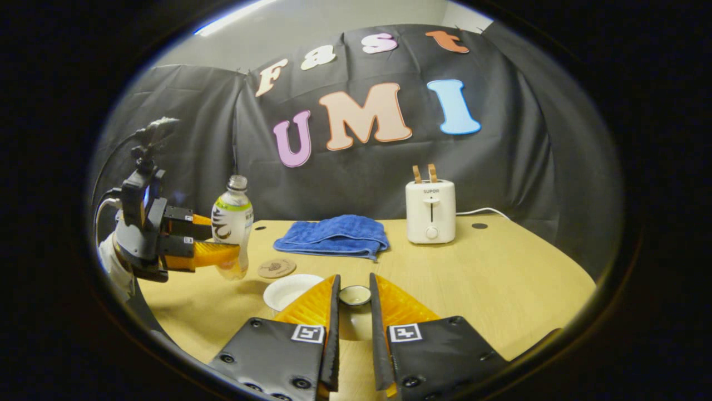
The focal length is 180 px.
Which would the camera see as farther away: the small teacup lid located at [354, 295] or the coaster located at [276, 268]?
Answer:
coaster
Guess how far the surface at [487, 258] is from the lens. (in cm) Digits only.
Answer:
30.2
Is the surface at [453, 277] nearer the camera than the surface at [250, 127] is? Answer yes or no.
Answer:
yes
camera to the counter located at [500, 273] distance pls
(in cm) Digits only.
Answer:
23.5
